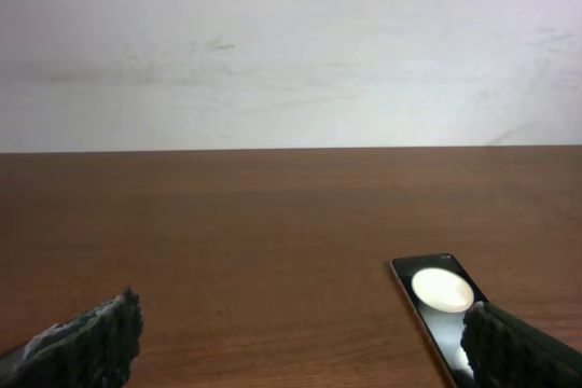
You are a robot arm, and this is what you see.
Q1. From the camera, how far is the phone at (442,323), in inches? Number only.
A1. 11.7

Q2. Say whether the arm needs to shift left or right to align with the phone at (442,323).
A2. right

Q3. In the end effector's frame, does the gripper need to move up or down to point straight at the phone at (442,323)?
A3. down

